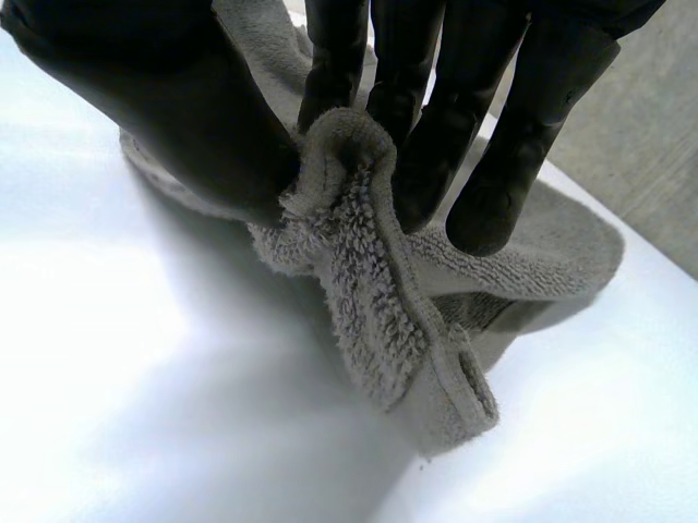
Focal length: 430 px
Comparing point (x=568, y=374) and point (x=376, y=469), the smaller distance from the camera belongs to point (x=376, y=469).
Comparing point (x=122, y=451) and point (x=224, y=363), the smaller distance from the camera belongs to point (x=122, y=451).
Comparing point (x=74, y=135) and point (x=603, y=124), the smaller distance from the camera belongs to point (x=74, y=135).
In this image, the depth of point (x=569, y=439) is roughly 0.228 m.
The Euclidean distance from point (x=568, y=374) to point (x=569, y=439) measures 0.053 m.
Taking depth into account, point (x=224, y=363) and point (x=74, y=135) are 0.178 m apart.
